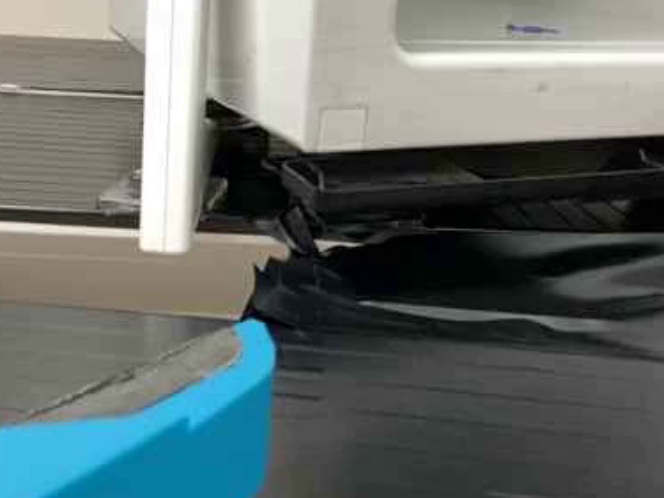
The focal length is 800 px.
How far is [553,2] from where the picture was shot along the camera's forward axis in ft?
1.922

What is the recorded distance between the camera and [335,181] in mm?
316

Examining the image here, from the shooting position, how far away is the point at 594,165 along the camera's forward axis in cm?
39.6

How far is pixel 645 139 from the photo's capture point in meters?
0.410

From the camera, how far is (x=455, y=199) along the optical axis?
1.129ft

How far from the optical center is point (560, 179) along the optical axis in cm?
37.2

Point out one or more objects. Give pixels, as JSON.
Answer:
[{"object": "incubator", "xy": [337, 25]}]

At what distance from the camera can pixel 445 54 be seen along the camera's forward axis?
320 millimetres
